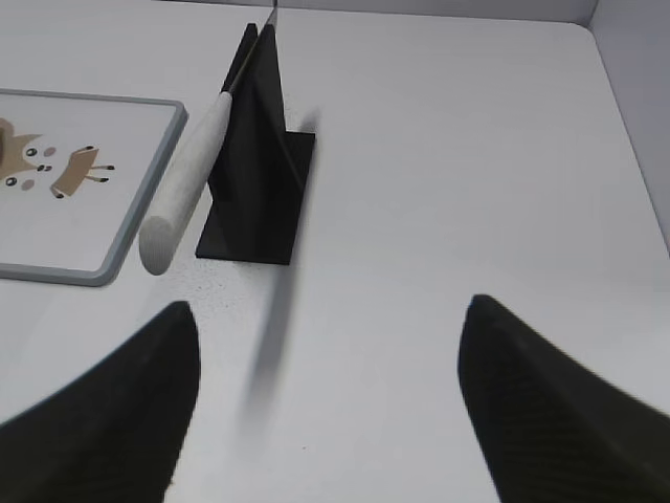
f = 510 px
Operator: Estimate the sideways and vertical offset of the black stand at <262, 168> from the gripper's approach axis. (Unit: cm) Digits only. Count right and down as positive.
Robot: -5, 5
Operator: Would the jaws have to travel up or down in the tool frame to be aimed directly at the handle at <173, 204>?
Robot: down
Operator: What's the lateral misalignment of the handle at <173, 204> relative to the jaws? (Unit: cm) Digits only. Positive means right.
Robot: -8
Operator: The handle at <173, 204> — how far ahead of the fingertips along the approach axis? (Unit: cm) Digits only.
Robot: 15
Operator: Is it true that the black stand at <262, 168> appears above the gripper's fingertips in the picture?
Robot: yes
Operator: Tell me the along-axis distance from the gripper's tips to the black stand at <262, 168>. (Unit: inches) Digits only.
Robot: 12
